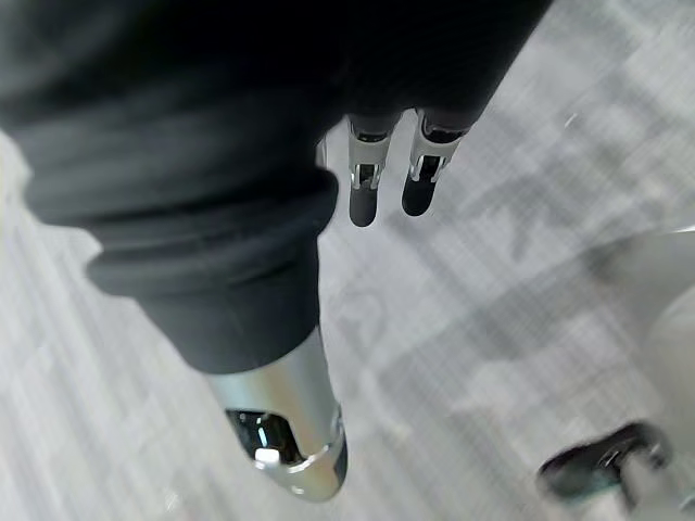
> What's the distance from my viewpoint to the spot at pixel x=100, y=448? Tell me briefly.
0.789 metres.
> What's the z-distance of the spot at pixel x=368, y=244 from the camera? Tell me briefly.
Close to 0.532 metres.
> Tell me the distance from the viewpoint to the spot at pixel x=128, y=381. Tell me briefly.
Estimated at 0.748 metres.
> Which one is less deep in the scene, the spot at pixel x=216, y=296 or the spot at pixel x=413, y=337? Answer in a sentence.
The nearer one is the spot at pixel x=216, y=296.
> Report the depth value at the spot at pixel x=297, y=263. Tell me briefly.
Approximately 0.067 metres.
> What is the depth value of the spot at pixel x=452, y=353? Answer in a sentence.
I'd estimate 0.482 metres.
> Measure how far the spot at pixel x=413, y=337 and the spot at pixel x=297, y=263 are from each other. Tell me briefly.
Somewhere around 0.463 metres.
